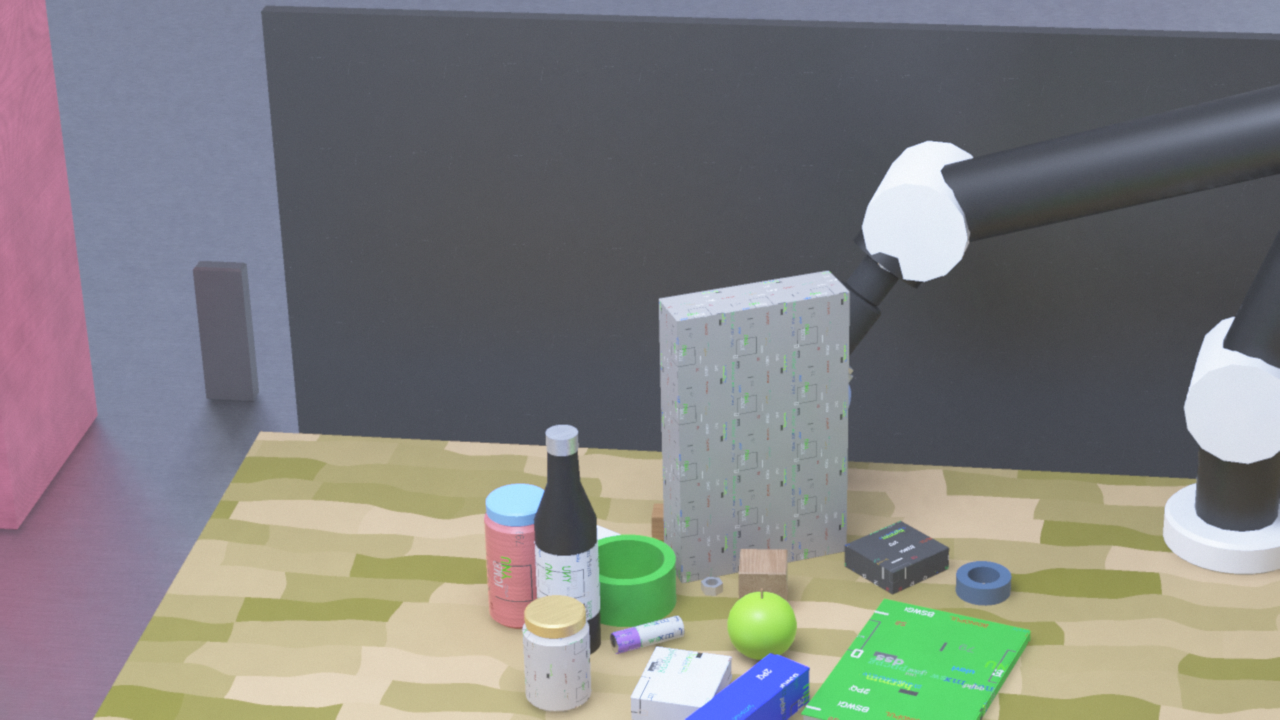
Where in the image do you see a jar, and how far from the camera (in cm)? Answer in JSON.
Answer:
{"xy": [511, 552], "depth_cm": 261.2}

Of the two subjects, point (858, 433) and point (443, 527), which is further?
point (858, 433)

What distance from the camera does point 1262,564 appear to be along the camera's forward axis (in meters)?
2.707

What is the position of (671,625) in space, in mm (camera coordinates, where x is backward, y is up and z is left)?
(-2621, -256, -30)

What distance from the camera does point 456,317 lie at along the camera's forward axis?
314.4 centimetres

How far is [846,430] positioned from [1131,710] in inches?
16.13

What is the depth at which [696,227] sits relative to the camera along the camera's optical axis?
304.7 centimetres

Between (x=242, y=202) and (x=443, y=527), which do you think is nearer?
(x=443, y=527)

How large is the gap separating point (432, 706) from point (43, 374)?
71.61 inches

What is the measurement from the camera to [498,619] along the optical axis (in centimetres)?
265.6

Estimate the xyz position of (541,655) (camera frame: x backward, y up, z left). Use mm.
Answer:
(-2493, -271, 90)

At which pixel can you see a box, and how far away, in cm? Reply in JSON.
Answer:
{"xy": [754, 422], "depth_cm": 267.2}

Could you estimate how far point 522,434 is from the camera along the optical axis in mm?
3200

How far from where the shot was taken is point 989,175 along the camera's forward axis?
107.29 inches

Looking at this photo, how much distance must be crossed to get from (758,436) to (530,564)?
261mm

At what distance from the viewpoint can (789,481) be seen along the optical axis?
271.6 cm

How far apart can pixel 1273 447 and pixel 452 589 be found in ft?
2.703

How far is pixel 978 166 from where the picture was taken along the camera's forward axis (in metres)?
2.741

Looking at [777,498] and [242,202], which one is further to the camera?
[242,202]
